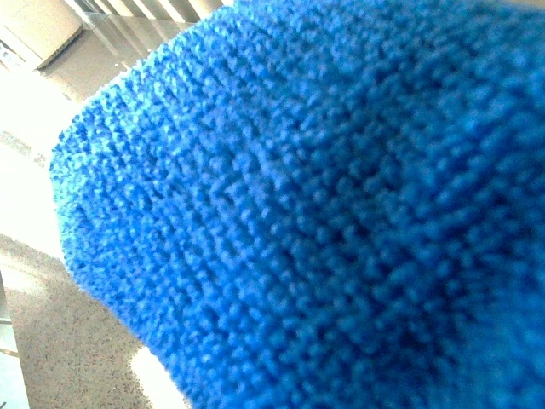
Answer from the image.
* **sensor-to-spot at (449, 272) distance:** 48 millimeters
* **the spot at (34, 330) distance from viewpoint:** 478 millimeters
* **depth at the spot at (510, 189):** 46 millimeters
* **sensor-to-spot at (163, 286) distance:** 60 millimeters
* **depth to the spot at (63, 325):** 455 millimeters
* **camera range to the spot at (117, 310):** 70 millimeters
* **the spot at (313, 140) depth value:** 52 millimeters
